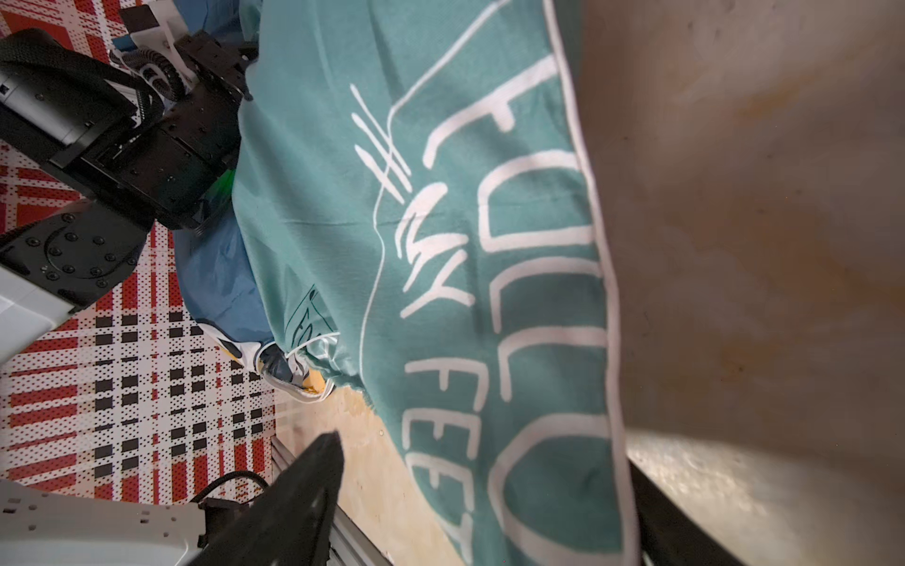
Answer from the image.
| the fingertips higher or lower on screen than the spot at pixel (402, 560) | higher |
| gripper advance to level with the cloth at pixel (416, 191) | 2.1 in |
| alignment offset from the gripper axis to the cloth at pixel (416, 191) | left 0.5 in, up 2.5 in |
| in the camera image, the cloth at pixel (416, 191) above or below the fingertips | above |
